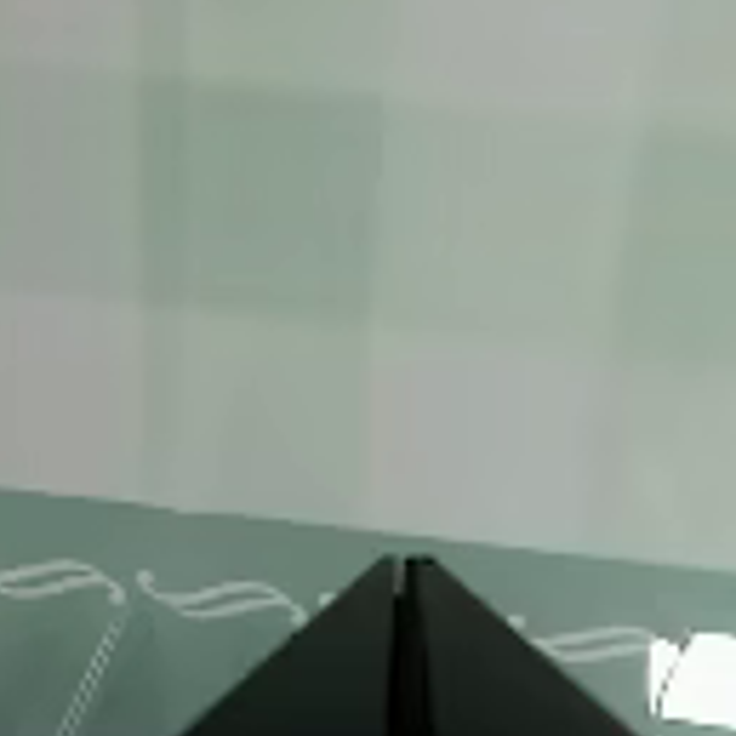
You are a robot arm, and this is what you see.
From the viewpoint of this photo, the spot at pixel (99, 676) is 277 millimetres away.
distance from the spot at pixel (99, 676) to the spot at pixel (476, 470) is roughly 95 millimetres
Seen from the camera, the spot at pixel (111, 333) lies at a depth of 238 millimetres.
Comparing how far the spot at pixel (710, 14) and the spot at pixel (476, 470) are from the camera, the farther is the spot at pixel (476, 470).
